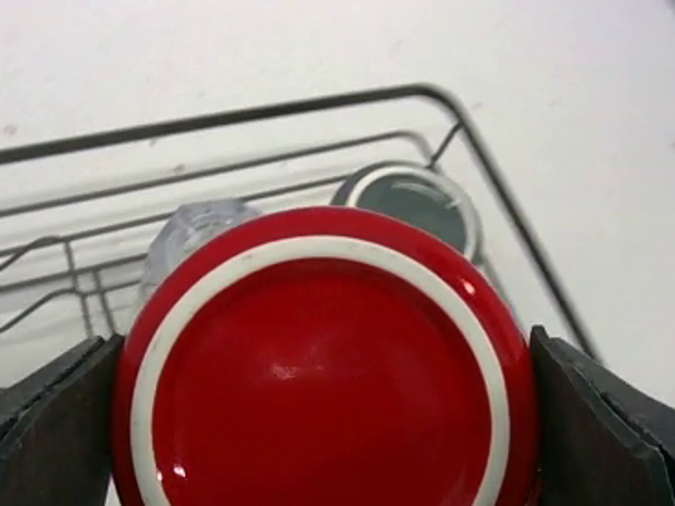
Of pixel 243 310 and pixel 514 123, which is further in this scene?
pixel 514 123

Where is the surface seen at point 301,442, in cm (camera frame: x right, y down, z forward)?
(-0.7, 3.5, 13.2)

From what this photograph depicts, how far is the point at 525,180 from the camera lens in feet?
1.821

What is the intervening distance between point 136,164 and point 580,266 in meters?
0.324

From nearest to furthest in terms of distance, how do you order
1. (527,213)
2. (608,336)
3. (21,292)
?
1. (21,292)
2. (608,336)
3. (527,213)

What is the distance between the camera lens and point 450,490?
13.0cm

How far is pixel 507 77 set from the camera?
0.611 meters

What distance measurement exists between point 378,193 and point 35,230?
21.6 centimetres

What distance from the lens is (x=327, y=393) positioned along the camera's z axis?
13.3 cm

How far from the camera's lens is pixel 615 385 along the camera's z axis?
0.114 m

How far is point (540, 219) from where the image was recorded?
538 mm

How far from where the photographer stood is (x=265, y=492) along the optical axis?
131 millimetres

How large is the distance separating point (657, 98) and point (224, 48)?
15.40 inches

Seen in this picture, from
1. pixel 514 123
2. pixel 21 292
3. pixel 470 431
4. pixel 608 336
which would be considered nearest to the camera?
pixel 470 431

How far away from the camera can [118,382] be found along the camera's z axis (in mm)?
136

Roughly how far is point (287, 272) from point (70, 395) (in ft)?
0.142

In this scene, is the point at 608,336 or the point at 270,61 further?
the point at 270,61

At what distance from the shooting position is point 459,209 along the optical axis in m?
0.381

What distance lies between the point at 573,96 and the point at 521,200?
138 mm

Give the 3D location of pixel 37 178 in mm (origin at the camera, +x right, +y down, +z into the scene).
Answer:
(-188, -47, 458)

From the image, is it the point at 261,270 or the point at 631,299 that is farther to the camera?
the point at 631,299

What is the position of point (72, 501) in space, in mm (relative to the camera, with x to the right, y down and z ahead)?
(-44, 41, 118)

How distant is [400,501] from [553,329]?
387mm
